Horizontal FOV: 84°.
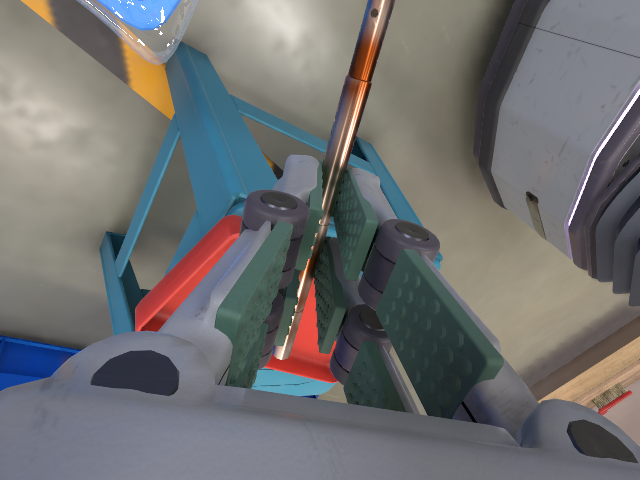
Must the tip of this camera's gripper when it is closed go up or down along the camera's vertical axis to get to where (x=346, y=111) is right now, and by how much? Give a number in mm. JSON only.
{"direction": "up", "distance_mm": 43}

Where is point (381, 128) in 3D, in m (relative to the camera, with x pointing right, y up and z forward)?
(0.096, 0.175, 0.557)

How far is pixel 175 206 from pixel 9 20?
253 mm

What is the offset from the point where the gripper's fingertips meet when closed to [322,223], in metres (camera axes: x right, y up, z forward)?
(0.002, 0.007, 0.008)

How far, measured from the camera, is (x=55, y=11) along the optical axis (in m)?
0.336

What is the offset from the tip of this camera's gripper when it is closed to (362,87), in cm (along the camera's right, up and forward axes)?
(1.4, 5.0, -1.5)

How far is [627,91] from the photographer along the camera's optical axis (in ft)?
1.178

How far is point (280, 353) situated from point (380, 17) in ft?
0.459

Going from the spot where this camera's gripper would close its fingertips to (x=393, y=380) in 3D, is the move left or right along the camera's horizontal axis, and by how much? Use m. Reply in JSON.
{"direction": "right", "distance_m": 0.019}

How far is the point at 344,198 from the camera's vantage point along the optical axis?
12.4 cm

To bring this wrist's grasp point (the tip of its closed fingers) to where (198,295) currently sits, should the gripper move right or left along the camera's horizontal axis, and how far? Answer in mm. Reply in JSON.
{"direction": "left", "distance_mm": 19}

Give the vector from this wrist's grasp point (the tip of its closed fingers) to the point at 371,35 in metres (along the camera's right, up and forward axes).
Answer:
(0.016, 0.063, -0.022)

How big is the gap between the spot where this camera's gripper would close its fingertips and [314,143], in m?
0.301

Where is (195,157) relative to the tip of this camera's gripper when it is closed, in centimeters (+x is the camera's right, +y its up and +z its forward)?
(-10.4, 7.0, 17.1)

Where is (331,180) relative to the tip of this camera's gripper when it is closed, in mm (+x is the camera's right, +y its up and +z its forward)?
(5, 22, -1)

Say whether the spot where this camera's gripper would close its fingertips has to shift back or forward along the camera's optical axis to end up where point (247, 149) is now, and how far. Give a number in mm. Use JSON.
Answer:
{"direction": "forward", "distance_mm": 168}

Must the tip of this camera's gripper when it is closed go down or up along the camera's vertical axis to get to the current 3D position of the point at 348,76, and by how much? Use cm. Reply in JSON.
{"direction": "up", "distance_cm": 5.3}

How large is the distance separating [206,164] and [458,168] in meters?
0.540

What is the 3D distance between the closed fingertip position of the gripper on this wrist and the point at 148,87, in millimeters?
379

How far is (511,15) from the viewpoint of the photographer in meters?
0.471
